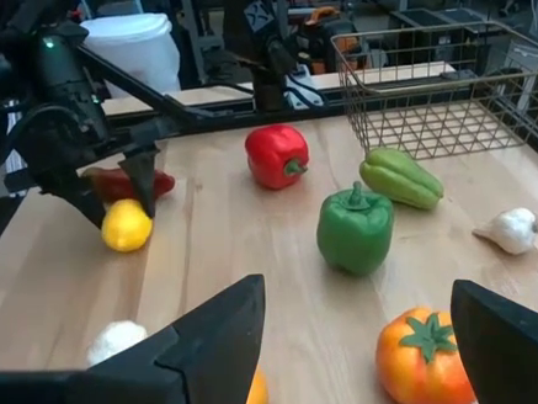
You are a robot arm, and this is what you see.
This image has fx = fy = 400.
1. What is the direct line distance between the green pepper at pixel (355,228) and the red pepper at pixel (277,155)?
17.9 cm
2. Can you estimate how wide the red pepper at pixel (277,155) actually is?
8.0 cm
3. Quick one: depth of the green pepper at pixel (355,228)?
36.4 cm
